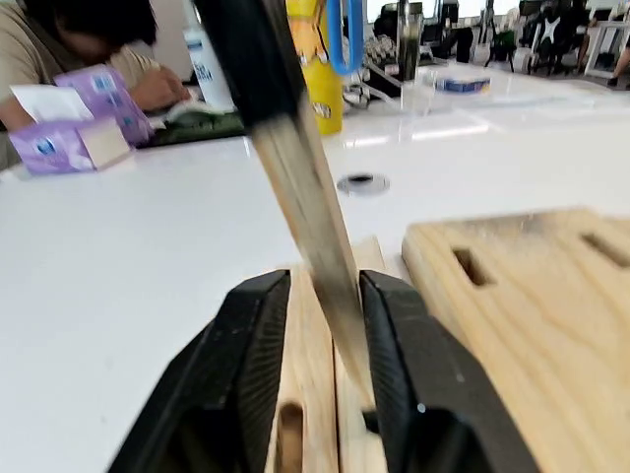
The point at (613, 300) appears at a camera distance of 146 millimetres.
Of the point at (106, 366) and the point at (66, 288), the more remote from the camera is the point at (66, 288).
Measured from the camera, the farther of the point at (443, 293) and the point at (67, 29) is the point at (67, 29).
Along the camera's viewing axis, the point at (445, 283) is 164 millimetres out.
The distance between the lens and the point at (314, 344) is 150 millimetres.
